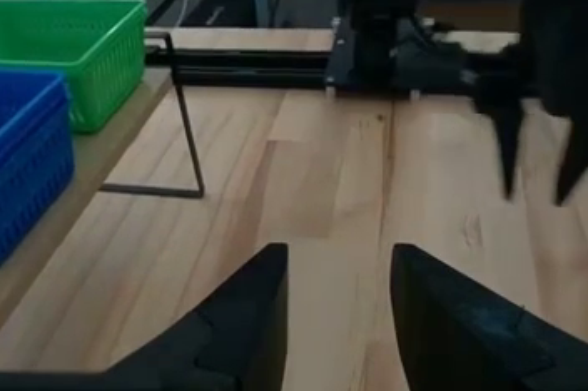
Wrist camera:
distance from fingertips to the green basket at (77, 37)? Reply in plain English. I estimate 41.0 cm.
